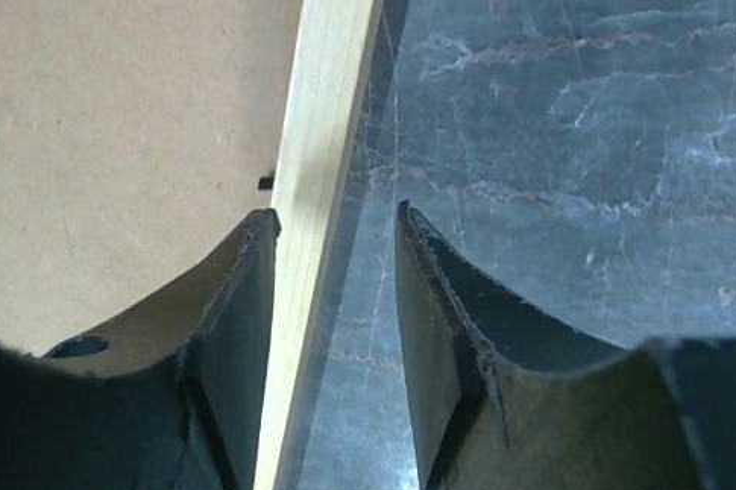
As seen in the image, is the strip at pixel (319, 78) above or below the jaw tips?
The strip at pixel (319, 78) appears above the jaw tips in the image.

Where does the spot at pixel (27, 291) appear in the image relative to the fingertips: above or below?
In the image, the spot at pixel (27, 291) is below the fingertips.

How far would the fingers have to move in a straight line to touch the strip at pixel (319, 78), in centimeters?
3.5 cm away.

